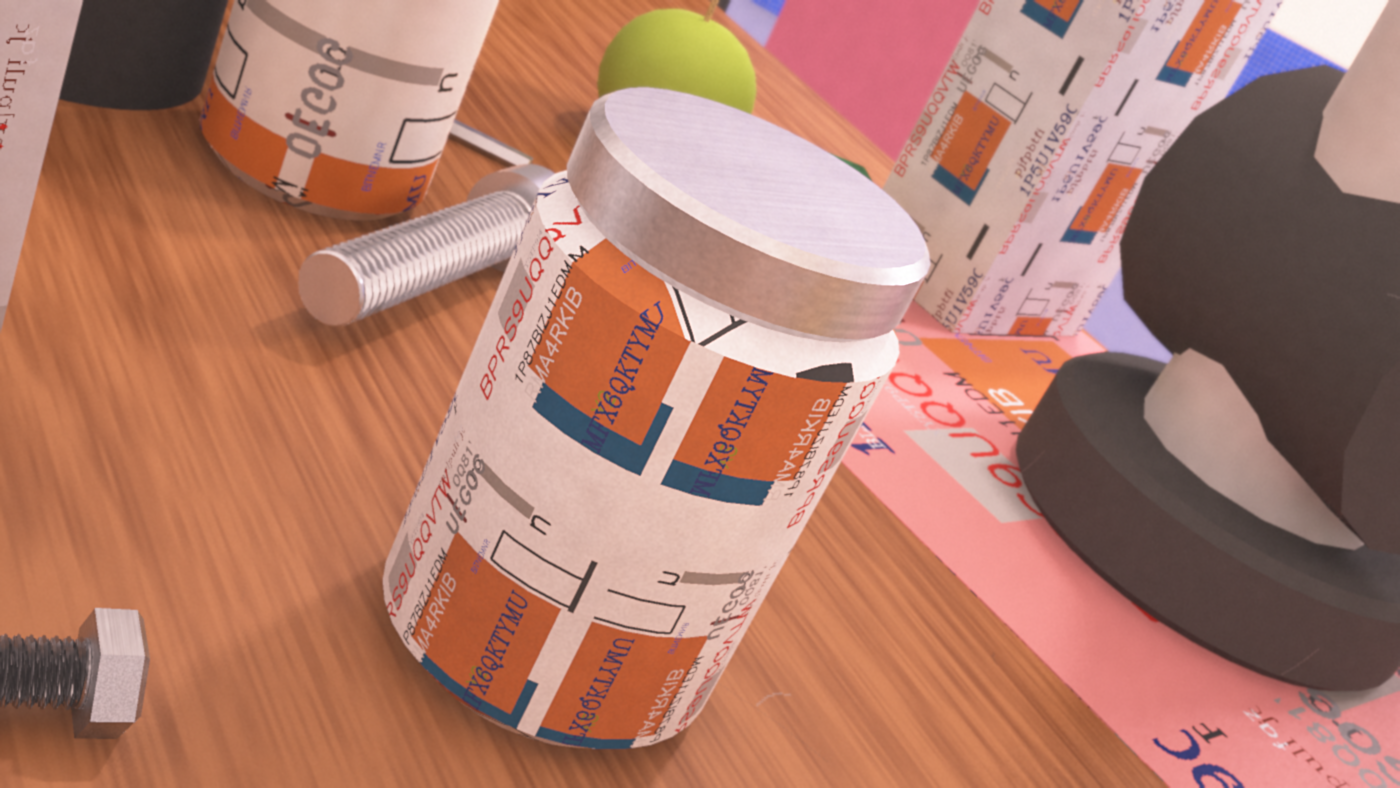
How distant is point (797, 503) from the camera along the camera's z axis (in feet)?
0.90

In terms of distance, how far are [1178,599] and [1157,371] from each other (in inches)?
4.53

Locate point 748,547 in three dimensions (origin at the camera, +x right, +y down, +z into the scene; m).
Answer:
(0.009, 0.028, 0.274)

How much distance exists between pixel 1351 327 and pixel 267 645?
289 millimetres

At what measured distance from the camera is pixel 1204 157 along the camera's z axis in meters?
0.47

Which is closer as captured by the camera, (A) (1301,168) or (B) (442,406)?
(B) (442,406)

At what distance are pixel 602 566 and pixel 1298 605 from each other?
25.0cm

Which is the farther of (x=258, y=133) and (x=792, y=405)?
(x=258, y=133)

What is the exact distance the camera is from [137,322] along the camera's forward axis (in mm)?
357

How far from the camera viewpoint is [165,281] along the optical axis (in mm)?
378

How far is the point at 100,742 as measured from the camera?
250mm

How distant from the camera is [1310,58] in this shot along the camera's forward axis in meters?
3.45

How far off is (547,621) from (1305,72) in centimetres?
32.6

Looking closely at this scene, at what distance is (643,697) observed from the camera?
0.29 metres

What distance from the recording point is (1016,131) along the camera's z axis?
1.834ft

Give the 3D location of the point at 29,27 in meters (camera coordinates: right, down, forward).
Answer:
(-0.107, -0.059, 0.243)

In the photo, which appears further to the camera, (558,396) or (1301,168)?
(1301,168)

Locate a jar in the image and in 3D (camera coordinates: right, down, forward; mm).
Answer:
(648,419), at (-9, 4, 254)
